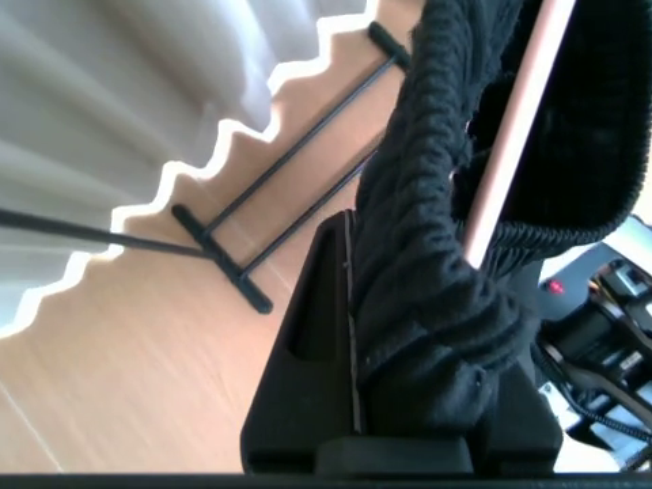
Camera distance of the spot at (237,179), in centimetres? 134.0 centimetres.
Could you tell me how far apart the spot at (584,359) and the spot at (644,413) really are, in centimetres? 15.1 centimetres.
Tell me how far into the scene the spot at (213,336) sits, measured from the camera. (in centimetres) 128.0 centimetres.
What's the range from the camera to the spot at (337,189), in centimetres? 127.9 centimetres.
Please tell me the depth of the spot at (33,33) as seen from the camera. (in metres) 0.705 metres.
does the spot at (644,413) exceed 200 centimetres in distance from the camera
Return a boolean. False
